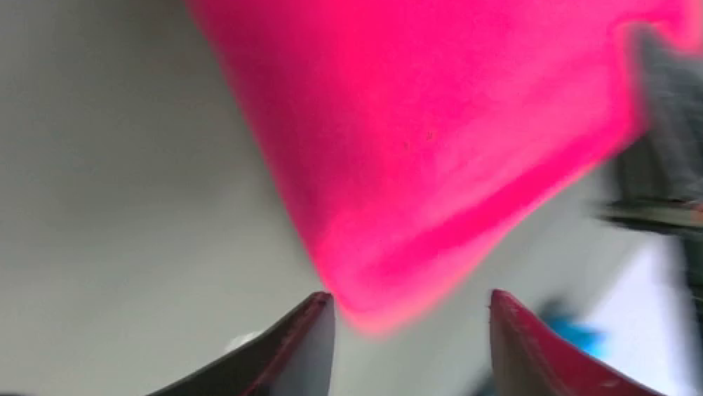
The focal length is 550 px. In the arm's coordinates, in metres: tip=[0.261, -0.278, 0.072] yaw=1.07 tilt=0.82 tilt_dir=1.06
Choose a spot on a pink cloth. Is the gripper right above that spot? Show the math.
Pink cloth: at (418, 45)
Where the gripper would land: (275, 196)
Offset right in the picture ≈ 0.060 m
Offset up in the picture ≈ 0.030 m
Picture right, in the arm's axes = (cos(yaw), sin(yaw)) = (cos(1.07), sin(1.07)) = (0.480, 0.877)
Picture up, in the arm's axes = (-sin(yaw), cos(yaw)) = (-0.877, 0.480)
Move = offset right · picture right + offset up · picture up = 0.060 · (0.480, 0.877) + 0.030 · (-0.877, 0.480) = (0.002, 0.067) m
Goal = tip + move = (0.261, -0.278) + (0.002, 0.067) = (0.263, -0.211) m
Distance to move = √(0.002² + 0.067²) = 0.067 m
Lined up (within 0.02 m)? 0.067 ≥ 0.02, so no
